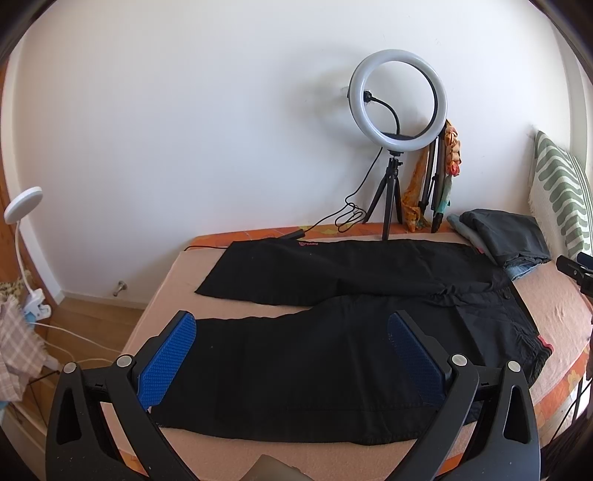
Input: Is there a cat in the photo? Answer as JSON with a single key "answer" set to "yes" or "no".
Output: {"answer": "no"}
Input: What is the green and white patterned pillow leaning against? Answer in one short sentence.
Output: The pillow is leaning against the wall.
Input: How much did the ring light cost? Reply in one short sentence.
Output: I can't tell the ring light's price from the photo.
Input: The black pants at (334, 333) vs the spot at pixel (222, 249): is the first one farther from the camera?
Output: no
